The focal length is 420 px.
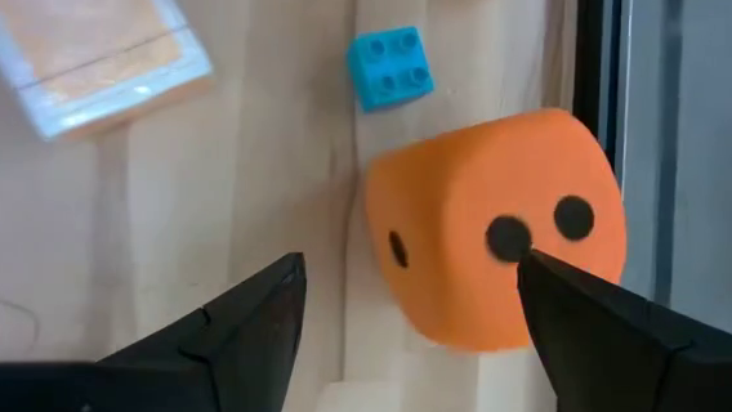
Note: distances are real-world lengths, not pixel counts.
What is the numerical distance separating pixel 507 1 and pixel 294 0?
120 mm

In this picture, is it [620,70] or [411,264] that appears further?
[620,70]

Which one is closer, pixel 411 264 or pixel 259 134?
pixel 411 264

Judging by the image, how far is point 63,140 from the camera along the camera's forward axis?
176 millimetres

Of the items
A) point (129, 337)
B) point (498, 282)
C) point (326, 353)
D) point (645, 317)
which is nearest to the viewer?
point (645, 317)

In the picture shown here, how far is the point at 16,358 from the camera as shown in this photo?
0.172m

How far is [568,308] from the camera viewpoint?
0.270 feet

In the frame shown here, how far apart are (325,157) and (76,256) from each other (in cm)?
11.3

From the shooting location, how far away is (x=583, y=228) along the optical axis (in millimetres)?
148

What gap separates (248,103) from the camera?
0.644ft

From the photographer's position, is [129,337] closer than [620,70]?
Yes

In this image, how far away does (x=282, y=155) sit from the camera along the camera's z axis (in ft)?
0.658

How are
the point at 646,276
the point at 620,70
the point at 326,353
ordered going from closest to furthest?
the point at 326,353 → the point at 620,70 → the point at 646,276

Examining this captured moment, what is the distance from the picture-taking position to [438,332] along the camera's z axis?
0.150 metres

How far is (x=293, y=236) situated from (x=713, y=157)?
11.23 inches

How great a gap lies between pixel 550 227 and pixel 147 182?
0.165 meters

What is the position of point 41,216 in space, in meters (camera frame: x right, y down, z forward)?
(-0.132, 0.004, 0.175)

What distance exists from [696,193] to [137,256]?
33.2cm

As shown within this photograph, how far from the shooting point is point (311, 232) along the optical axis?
0.204 m

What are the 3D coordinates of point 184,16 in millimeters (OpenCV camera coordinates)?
(-81, -85, 189)

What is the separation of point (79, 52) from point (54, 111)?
2.4 cm

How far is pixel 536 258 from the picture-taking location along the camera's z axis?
9.8 centimetres

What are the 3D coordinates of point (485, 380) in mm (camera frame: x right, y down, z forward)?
(65, 95, 228)
